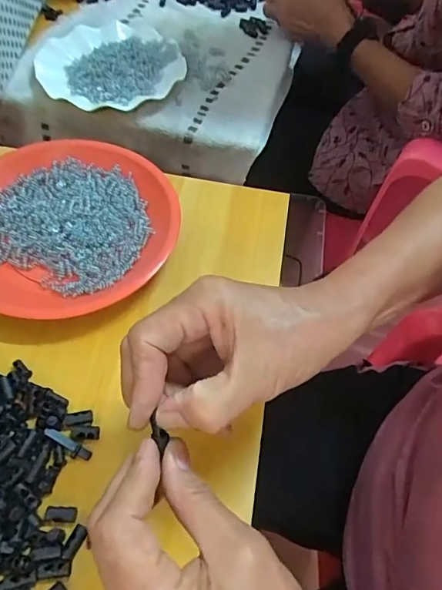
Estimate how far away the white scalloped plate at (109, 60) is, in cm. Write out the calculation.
Endpoints: (33, 65), (186, 65)
Real size ≈ 20.4 cm
Apparent size = 186 - 33 = 153 px
Focal length ≈ 450 px
Distance from the camera = focal length × real size / apparent size = 450 × 20.4 / 153 = 60.0 cm
